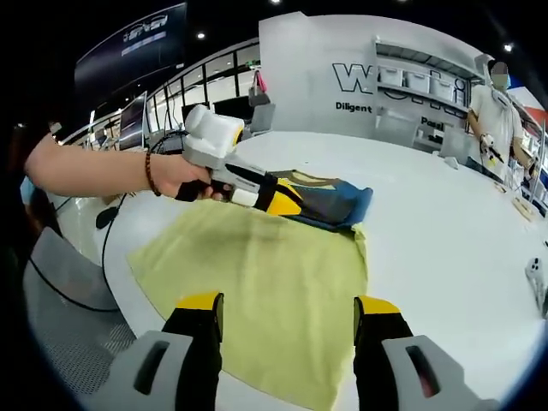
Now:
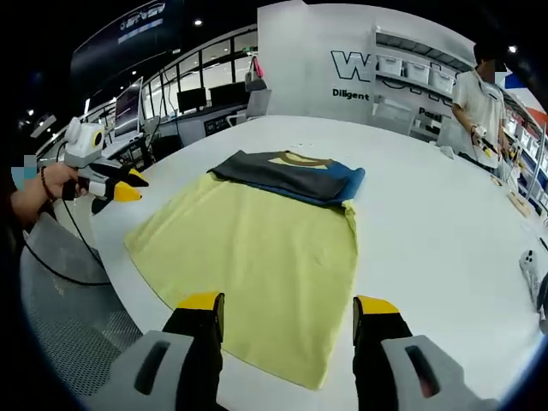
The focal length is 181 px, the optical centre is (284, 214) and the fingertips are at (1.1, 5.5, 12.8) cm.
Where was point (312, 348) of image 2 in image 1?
[323, 375]
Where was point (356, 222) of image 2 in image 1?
[365, 246]
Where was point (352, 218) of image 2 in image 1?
[362, 243]
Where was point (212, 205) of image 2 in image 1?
[220, 227]
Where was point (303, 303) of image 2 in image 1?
[314, 331]
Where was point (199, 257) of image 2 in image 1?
[208, 283]
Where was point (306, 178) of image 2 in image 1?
[314, 200]
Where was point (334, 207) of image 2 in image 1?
[343, 231]
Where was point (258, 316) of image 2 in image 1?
[270, 344]
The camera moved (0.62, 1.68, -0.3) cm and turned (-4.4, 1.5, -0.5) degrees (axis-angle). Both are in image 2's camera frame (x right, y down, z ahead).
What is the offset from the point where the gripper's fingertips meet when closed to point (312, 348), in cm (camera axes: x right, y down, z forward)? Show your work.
Same point in image 1: (323, 375)
Lens distortion: too large to triangulate
Depth ≈ 12.8 cm
Right of the camera ≈ 2.5 cm
Down from the camera ≈ 12.0 cm
From the fingertips = (right, down, depth) − fingertips = (2.5, 12.0, 12.8) − (1.1, 5.5, 12.8) = (1.4, 6.5, 0.0) cm
Between the fingers? no
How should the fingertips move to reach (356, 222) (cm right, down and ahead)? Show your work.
Same point in image 1: (365, 246)
Lens distortion: too large to triangulate
Depth ≈ 23.5 cm
Right of the camera ≈ 9.9 cm
Down from the camera ≈ 1.0 cm
From the fingertips = (right, down, depth) − fingertips = (9.9, 1.0, 23.5) − (1.1, 5.5, 12.8) = (8.8, -4.5, 10.7) cm
Between the fingers? no
